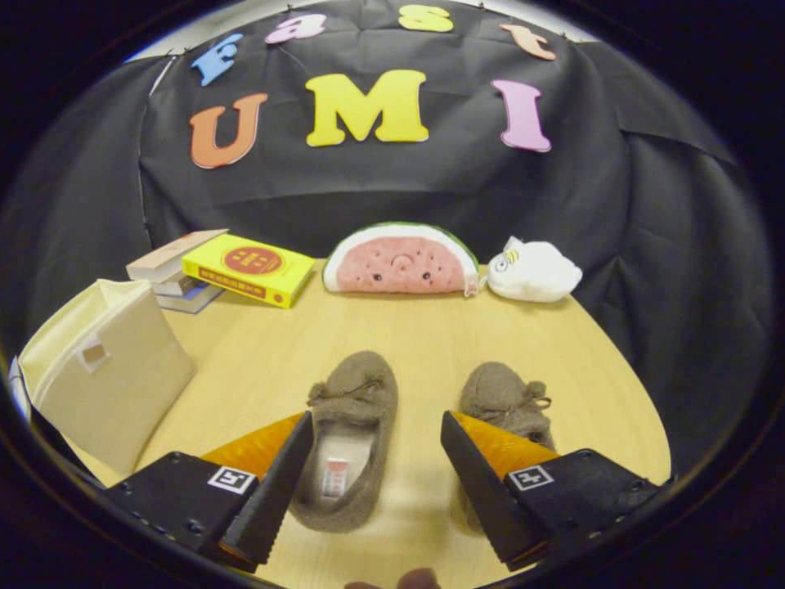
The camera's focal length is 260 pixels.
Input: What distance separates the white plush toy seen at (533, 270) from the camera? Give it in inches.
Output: Maybe 17.1 in.
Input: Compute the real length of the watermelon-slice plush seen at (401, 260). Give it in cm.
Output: It's 27.7 cm long.
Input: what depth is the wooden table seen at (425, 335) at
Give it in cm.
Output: Somewhere near 40.4 cm.
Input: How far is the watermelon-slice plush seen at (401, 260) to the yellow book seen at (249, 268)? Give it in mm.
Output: My estimate is 307 mm.
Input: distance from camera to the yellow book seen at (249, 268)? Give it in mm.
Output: Close to 489 mm.
